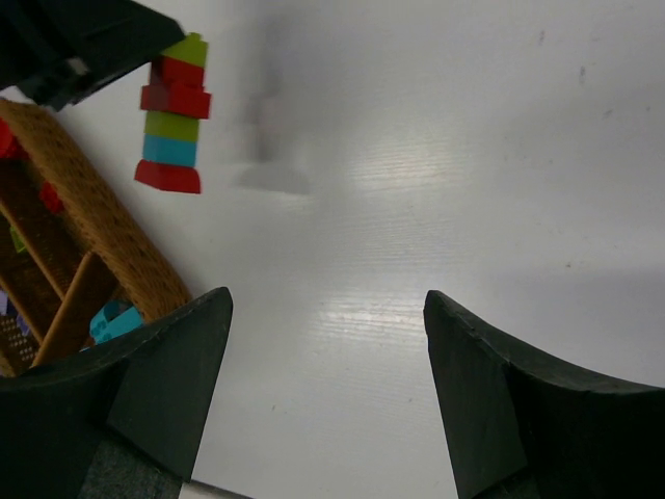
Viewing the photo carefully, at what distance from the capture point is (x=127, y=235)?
0.442 metres

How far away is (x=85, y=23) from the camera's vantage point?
227mm

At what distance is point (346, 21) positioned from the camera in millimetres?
322

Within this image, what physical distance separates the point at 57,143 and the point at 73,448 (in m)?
0.530

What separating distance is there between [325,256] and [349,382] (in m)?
0.114

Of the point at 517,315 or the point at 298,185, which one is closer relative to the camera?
the point at 517,315

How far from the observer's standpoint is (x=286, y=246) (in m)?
0.375

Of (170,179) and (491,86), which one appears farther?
(170,179)

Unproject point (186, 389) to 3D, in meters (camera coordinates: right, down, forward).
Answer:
(-0.041, 0.038, 0.109)

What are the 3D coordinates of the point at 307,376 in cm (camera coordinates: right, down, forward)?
(-3.1, 12.2, 38.2)

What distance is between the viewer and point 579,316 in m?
0.272

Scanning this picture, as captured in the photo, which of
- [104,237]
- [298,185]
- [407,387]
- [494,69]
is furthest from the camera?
[104,237]

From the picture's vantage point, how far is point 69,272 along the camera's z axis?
18.78 inches

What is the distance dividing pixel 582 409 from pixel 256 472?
0.452 meters

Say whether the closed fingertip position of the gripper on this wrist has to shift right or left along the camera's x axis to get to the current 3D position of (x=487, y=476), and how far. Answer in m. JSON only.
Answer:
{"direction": "right", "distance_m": 0.036}

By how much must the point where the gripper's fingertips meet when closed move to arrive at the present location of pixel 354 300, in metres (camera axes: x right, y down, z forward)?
(0.018, 0.027, 0.200)

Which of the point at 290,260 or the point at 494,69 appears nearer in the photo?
the point at 494,69

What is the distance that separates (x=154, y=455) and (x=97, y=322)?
1.377ft

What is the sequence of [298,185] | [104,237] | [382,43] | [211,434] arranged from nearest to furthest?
1. [382,43]
2. [298,185]
3. [104,237]
4. [211,434]

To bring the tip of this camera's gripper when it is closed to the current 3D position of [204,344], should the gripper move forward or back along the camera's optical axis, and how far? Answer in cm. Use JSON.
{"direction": "back", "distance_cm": 2.7}

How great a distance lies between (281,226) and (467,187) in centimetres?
16.8

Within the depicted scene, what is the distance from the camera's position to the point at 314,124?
0.347 meters

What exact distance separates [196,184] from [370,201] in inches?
5.52

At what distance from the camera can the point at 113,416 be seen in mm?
75

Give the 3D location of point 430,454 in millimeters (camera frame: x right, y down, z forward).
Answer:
(75, 171, 334)

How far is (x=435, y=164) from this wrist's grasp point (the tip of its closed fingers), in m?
0.190

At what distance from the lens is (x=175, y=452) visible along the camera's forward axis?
0.336 ft
